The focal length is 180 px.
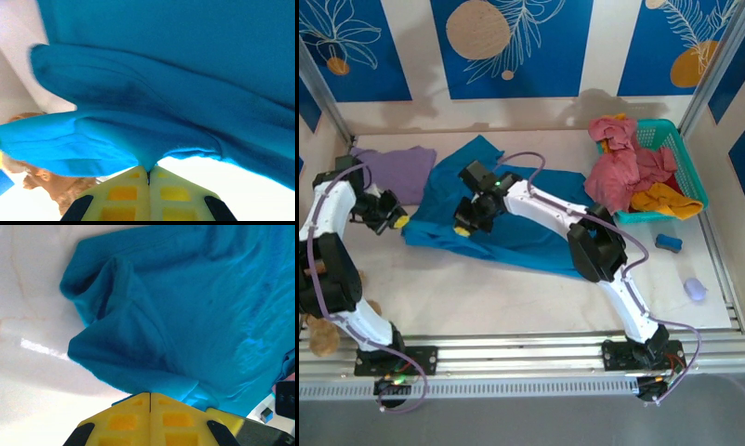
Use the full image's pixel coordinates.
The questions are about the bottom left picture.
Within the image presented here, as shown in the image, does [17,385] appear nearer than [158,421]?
No

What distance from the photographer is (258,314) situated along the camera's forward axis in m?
0.298

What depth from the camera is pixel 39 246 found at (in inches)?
5.03

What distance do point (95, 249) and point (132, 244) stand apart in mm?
32

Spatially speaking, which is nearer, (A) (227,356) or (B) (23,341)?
(B) (23,341)

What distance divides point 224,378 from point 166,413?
320 mm

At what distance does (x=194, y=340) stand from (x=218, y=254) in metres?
0.113

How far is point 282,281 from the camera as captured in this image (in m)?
0.283

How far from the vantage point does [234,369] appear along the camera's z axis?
0.356 meters

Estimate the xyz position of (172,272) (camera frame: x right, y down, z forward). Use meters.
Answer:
(0.025, -0.064, 0.184)

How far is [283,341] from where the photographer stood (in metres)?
0.404

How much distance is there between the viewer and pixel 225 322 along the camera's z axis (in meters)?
0.266

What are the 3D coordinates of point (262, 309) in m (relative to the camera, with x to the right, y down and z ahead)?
(0.190, -0.043, 0.297)

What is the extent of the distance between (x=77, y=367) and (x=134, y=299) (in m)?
0.093

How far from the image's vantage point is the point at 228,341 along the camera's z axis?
29.5cm

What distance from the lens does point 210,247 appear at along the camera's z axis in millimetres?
191

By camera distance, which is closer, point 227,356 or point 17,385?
point 17,385
